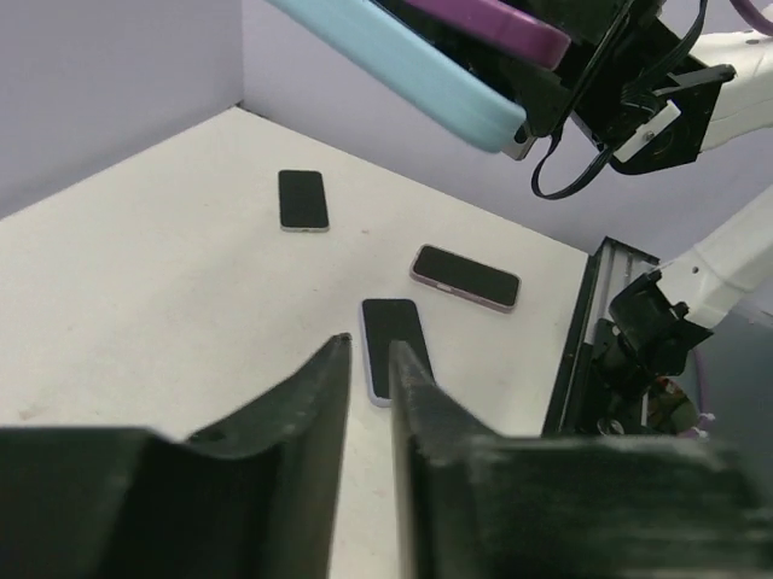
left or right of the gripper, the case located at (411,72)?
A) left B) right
B)
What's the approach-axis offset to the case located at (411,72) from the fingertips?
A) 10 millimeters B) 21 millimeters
B)
